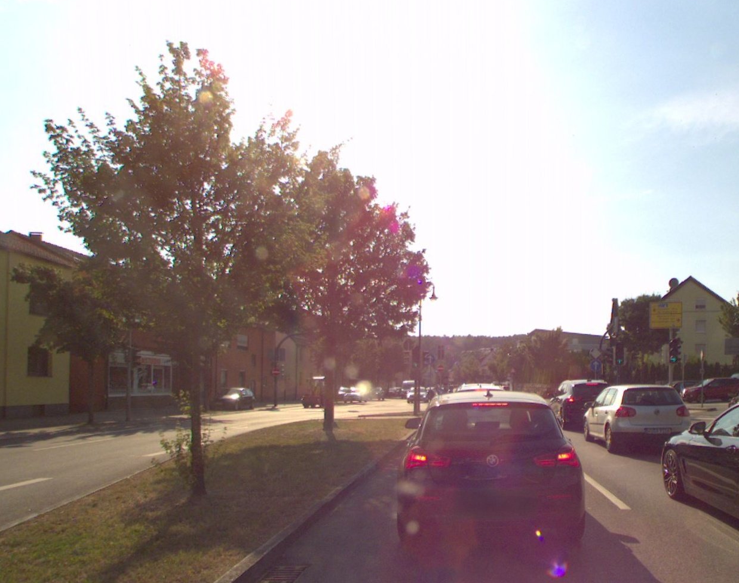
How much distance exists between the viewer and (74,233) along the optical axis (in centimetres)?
646

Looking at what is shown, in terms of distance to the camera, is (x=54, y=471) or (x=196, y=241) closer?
(x=196, y=241)

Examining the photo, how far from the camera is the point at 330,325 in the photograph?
53.3 ft

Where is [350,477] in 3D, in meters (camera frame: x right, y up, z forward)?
(-0.23, -2.80, 8.70)

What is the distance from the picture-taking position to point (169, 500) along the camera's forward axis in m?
7.24

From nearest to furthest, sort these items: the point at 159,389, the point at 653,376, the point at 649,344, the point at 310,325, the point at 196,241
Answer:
1. the point at 196,241
2. the point at 310,325
3. the point at 159,389
4. the point at 649,344
5. the point at 653,376

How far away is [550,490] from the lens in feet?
14.7

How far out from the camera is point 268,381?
56.6 meters

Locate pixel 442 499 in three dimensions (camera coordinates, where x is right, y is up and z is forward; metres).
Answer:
(0.65, -1.75, 4.72)

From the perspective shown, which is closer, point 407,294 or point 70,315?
point 407,294

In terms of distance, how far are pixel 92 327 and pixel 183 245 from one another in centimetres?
1908

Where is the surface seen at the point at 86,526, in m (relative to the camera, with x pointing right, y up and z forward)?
(-2.75, -2.33, 5.99)

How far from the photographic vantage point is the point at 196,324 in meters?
7.60

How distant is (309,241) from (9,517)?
16.2 ft

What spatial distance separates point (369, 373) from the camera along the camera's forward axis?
79.6 m

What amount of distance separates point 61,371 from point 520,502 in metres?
30.0

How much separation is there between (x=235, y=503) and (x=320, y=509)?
3.30ft

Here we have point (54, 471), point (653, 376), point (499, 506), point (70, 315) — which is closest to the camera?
point (499, 506)

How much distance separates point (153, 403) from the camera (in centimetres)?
3795

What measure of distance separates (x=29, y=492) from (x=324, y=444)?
625 centimetres

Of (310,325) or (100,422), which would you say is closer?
(310,325)

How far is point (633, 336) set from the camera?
49470 mm

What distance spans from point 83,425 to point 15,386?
4.71 m
